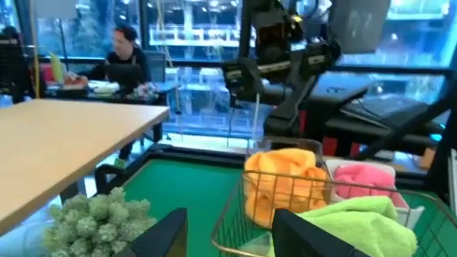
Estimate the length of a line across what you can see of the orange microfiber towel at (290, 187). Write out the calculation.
True span: about 14.5 cm
Endpoints: (244, 190), (324, 186)
Span in pixels = sqrt((324 - 244)^2 + (190 - 186)^2) = 80 px
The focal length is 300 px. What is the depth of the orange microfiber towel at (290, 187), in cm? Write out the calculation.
Depth = focal length * true span / span in pixels = 300 * 14.5 / 80 = 54.4 cm
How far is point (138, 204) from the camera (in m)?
0.40
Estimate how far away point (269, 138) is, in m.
0.78
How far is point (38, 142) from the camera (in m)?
0.94
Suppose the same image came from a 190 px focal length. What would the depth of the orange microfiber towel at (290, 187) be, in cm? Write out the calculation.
Depth = focal length * true span / span in pixels = 190 * 14.5 / 80 = 34.4 cm
